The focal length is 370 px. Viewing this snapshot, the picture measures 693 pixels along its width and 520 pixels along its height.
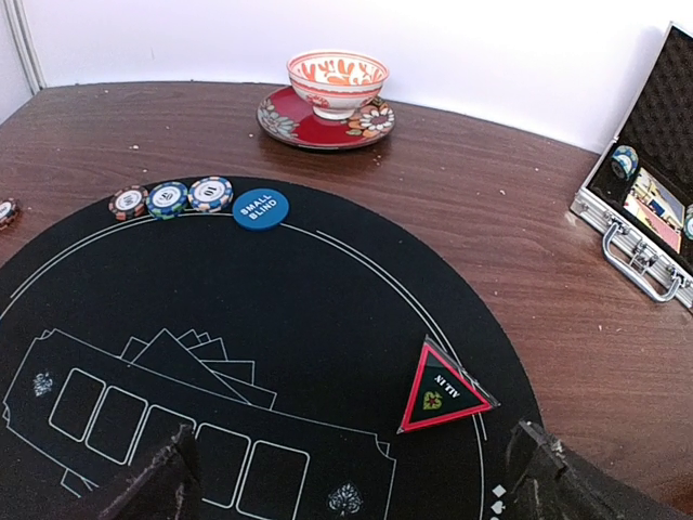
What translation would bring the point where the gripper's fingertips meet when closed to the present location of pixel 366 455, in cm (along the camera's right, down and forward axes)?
(0.7, 6.2, 10.1)

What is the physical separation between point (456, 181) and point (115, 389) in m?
0.355

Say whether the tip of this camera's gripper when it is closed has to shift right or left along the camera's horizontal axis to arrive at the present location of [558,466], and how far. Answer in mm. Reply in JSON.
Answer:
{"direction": "right", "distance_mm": 47}

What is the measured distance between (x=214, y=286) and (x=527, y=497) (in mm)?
236

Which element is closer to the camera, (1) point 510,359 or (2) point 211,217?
(1) point 510,359

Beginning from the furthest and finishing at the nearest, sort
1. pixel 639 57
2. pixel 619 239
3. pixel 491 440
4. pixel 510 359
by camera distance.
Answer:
pixel 639 57 → pixel 619 239 → pixel 510 359 → pixel 491 440

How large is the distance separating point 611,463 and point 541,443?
209mm

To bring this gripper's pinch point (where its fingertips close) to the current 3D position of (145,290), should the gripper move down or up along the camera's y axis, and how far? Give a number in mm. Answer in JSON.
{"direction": "up", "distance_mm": 29}

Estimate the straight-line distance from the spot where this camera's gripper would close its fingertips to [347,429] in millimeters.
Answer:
120

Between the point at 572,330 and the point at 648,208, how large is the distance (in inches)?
9.61

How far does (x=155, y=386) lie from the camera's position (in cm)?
20.3

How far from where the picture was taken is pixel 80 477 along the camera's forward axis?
155mm

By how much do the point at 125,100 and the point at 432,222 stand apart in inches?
18.19

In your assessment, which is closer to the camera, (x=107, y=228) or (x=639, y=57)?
(x=107, y=228)

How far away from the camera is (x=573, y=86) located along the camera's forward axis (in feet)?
1.396

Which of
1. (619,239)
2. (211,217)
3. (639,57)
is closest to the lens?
(211,217)

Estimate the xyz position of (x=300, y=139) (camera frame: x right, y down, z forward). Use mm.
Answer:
(-54, -124, 372)

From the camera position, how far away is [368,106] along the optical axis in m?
0.426

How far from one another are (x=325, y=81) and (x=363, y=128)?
9.0 cm

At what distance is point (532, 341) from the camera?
0.254 meters

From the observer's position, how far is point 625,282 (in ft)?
0.995

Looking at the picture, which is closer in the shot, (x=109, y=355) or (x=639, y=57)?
(x=109, y=355)

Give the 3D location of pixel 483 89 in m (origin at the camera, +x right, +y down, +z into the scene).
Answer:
(0.187, -0.237, 0.462)

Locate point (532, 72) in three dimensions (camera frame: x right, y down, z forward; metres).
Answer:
(0.252, -0.258, 0.426)

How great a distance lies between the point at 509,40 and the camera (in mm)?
401

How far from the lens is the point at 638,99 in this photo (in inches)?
14.71

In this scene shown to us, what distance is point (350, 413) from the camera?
209 mm
